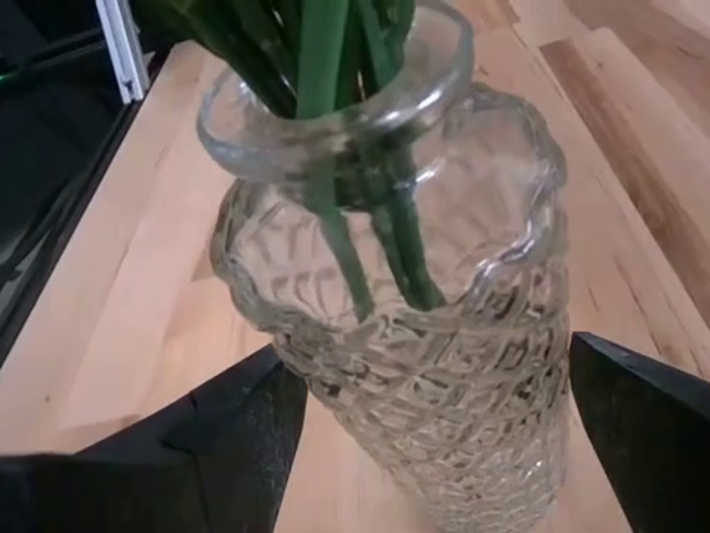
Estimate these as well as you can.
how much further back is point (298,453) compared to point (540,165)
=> Around 109 millimetres
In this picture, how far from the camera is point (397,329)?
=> Around 65 millimetres
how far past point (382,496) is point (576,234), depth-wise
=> Around 39 millimetres
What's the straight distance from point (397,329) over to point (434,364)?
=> Around 9 millimetres
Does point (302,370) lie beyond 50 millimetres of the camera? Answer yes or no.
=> Yes
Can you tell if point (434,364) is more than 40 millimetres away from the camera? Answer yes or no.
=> Yes
